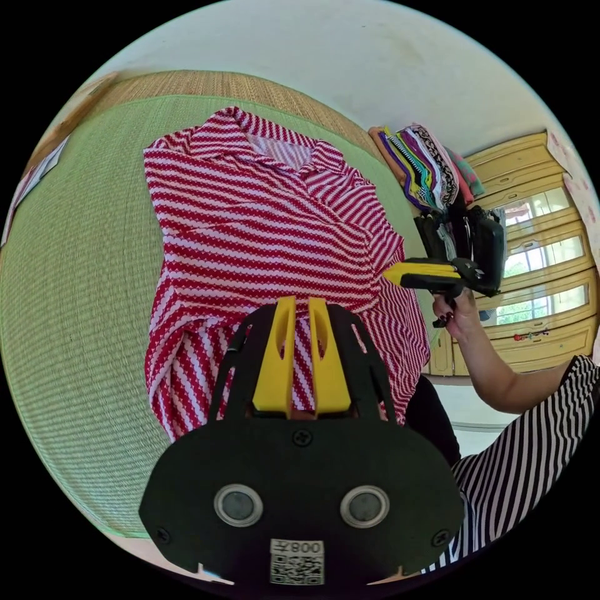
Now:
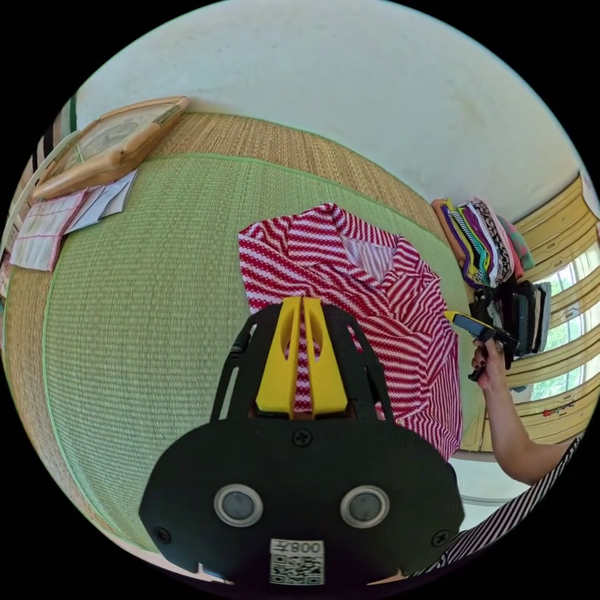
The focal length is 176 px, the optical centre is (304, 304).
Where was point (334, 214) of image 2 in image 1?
[236, 116]
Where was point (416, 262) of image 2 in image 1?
[341, 162]
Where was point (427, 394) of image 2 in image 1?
[377, 287]
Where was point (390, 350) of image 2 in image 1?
[312, 227]
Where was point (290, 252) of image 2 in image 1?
[192, 151]
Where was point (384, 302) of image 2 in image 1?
[300, 186]
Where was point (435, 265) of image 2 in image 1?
[369, 175]
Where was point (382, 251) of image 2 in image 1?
[299, 149]
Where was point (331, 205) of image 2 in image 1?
[235, 110]
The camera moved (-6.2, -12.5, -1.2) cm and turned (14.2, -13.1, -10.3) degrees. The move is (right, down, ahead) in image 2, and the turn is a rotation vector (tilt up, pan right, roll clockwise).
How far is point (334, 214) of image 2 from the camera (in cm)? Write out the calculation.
Match in image 1: (236, 116)
Lens distortion: too large to triangulate
Depth by eye ≈ 29.7 cm
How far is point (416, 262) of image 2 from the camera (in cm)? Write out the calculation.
Match in image 1: (341, 162)
Lens distortion: too large to triangulate
Depth by eye ≈ 41.5 cm
